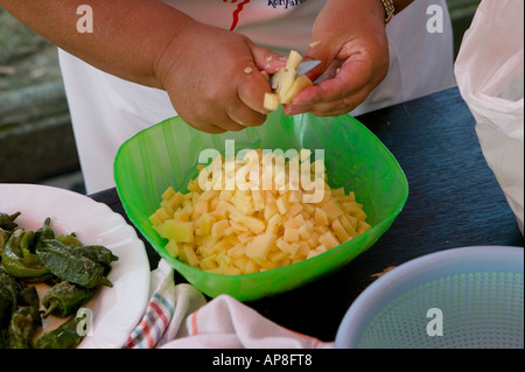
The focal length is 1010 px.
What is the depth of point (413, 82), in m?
1.17
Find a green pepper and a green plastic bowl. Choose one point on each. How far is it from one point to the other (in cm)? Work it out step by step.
Green pepper: pixel (71, 265), depth ≈ 83.4 cm
Green plastic bowl: pixel (282, 133), depth ≈ 96.3 cm
Offset in the image plane ≈ 21.1 cm
Depth offset = 96.3 − 83.4 = 12.9 cm
Distance = √(offset in the image plane² + depth offset²) = √(21.1² + 12.9²) = 24.7 cm
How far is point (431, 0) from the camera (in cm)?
112.1
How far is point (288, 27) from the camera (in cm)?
103.7
